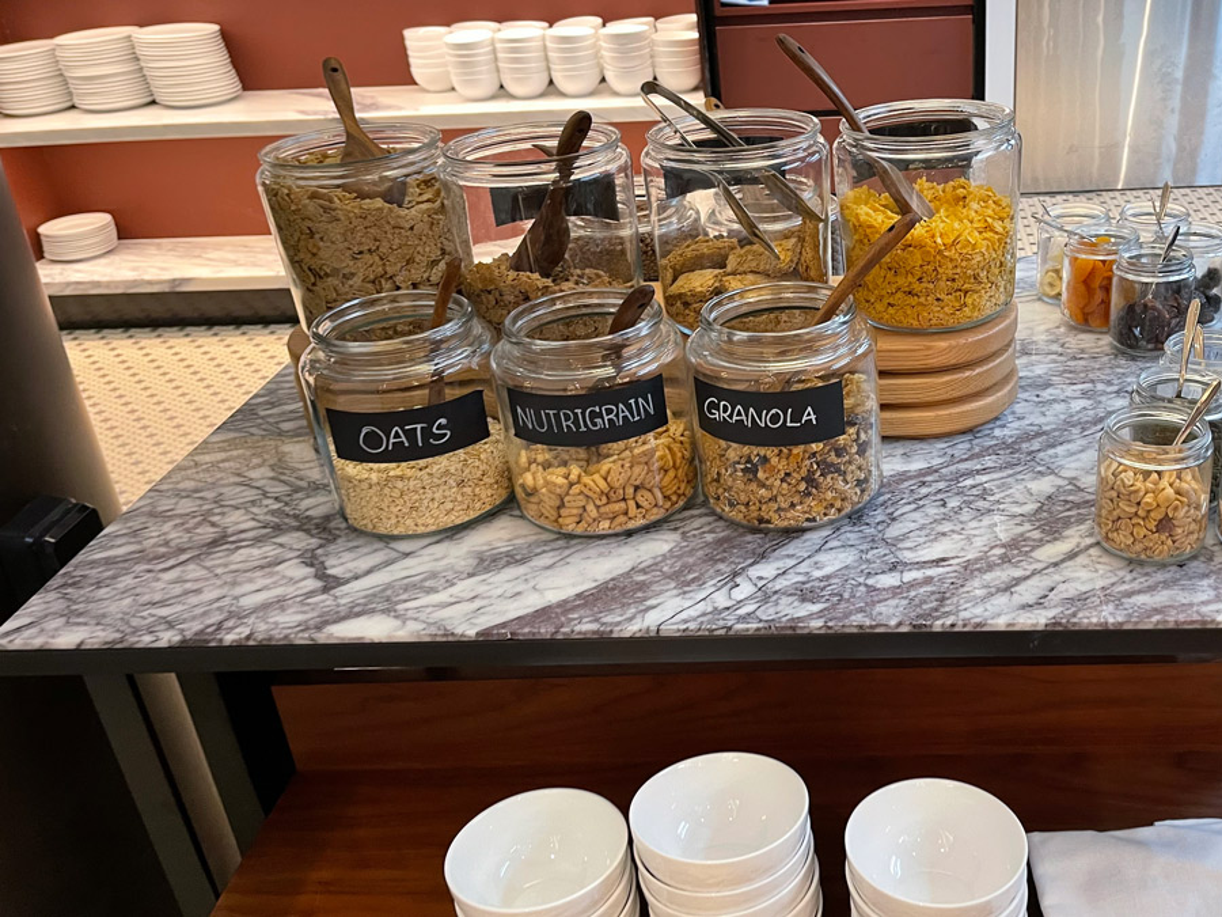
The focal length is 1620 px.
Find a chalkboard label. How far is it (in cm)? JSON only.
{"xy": [589, 413], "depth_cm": 140.5}
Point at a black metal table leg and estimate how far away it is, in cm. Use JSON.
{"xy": [152, 792], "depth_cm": 157.4}
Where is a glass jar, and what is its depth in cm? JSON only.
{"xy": [785, 408], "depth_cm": 139.8}
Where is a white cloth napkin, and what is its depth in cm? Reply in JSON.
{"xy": [1171, 871], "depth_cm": 142.2}
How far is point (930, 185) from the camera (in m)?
1.60
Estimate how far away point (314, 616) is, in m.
1.40
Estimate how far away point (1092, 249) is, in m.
1.84
